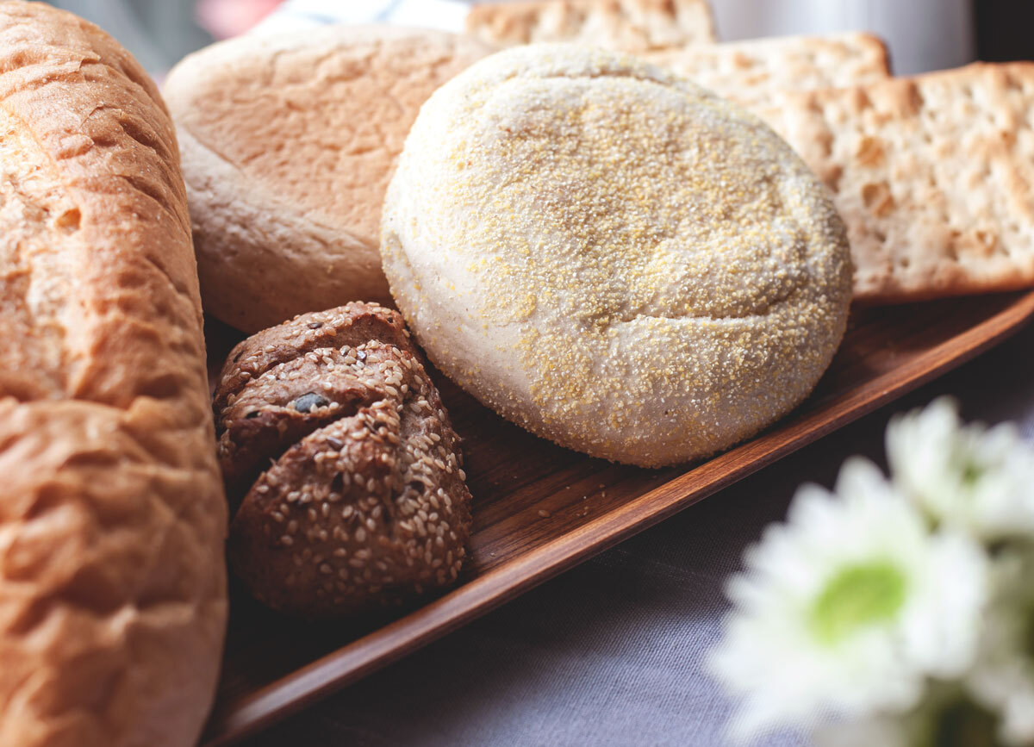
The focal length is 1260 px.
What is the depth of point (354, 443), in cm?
22.8
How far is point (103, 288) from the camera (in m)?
0.218
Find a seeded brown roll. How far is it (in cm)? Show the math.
Position in the image: (338, 464)
Opposite edges: (314, 313), (366, 611)
Size in the image = √((366 - 314)² + (611 - 313)²) = 303 px
Actual size ≈ 5.5 cm
Distance = focal length × actual size / size in the image = 1260 × 5.5 / 303 = 22.9 cm
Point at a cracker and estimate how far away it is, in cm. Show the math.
Position in the image: (777, 65)
Opposite edges: (643, 58), (887, 62)
Size in the image = √((887 - 643)² + (62 - 58)²) = 244 px
Actual size ≈ 6.7 cm
Distance = focal length × actual size / size in the image = 1260 × 6.7 / 244 = 34.6 cm
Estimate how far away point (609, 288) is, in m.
0.253
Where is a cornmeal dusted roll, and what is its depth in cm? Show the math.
Position in the image: (613, 252)
Opposite edges: (407, 149), (828, 360)
Size in the image = √((828 - 407)² + (360 - 149)²) = 471 px
Actual size ≈ 9.7 cm
Distance = focal length × actual size / size in the image = 1260 × 9.7 / 471 = 25.9 cm
